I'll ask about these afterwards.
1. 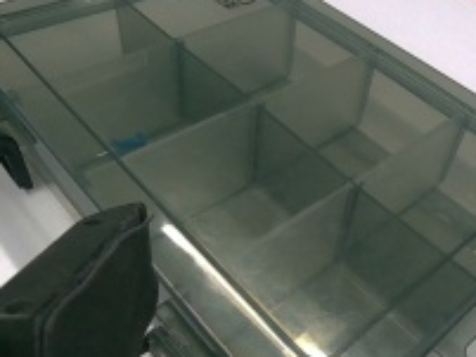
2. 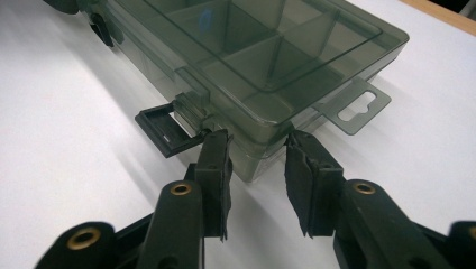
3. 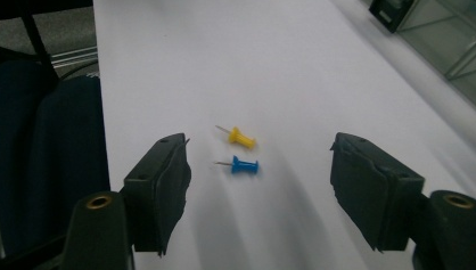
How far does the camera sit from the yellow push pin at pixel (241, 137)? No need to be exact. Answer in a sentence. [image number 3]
The yellow push pin at pixel (241, 137) has a depth from the camera of 5 inches.
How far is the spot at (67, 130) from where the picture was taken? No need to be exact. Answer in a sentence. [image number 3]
Seen from the camera, the spot at (67, 130) lies at a depth of 7 inches.
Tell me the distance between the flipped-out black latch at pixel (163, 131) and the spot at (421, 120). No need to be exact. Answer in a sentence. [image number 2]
The 3D distance between the flipped-out black latch at pixel (163, 131) and the spot at (421, 120) comes to 7 inches.
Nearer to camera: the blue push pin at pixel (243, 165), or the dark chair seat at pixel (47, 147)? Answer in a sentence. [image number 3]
Of the blue push pin at pixel (243, 165) and the dark chair seat at pixel (47, 147), the lower depth value goes to the blue push pin.
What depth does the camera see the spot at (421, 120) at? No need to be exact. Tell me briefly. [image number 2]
The spot at (421, 120) sits 7 inches from the camera.
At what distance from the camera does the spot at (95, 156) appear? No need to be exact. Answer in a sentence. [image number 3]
The z-distance from the camera to the spot at (95, 156) is 7 inches.
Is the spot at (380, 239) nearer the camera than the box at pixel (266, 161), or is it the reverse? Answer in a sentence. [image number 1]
The nearer to the camera, of the spot at (380, 239) and the box at pixel (266, 161), is the spot at (380, 239).
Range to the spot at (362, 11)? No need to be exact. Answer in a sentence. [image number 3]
From the lens, the spot at (362, 11) is about 8 inches away.
